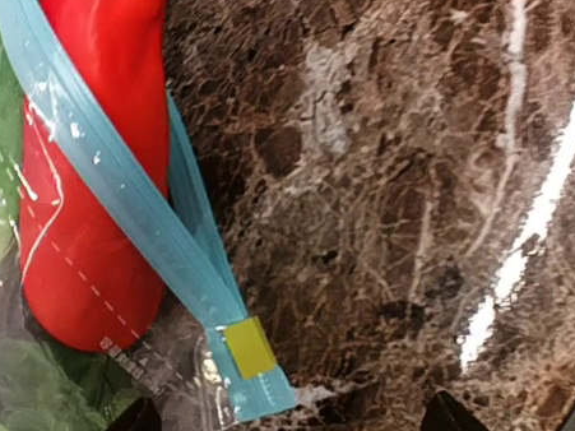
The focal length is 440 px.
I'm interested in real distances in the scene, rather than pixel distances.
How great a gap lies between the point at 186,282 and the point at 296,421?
6.5 centimetres

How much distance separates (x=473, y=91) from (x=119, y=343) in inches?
5.15

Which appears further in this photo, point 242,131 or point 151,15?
point 242,131

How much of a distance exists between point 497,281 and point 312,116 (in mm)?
78

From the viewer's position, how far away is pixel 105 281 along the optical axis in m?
0.100

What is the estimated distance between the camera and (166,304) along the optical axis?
0.458ft

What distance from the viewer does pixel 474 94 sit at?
0.128 metres

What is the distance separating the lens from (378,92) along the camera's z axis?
134 mm

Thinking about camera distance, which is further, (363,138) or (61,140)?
(363,138)

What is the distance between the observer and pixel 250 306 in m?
0.136

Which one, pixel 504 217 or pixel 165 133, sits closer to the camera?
pixel 165 133

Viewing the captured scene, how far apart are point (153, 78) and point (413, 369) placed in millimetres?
109

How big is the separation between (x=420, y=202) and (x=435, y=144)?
0.019 m

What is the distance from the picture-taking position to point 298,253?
13.5 centimetres

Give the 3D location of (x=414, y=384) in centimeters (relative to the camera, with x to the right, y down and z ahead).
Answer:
(3.9, 5.2, 12.5)

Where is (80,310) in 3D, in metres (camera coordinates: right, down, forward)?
(-0.052, 0.024, 0.100)

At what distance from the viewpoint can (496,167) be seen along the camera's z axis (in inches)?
4.93

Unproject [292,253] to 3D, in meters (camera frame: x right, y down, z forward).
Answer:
(0.002, 0.012, 0.135)

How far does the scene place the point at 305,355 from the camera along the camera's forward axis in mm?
132

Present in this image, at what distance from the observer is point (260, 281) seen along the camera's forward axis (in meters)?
0.136

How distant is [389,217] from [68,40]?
0.100m
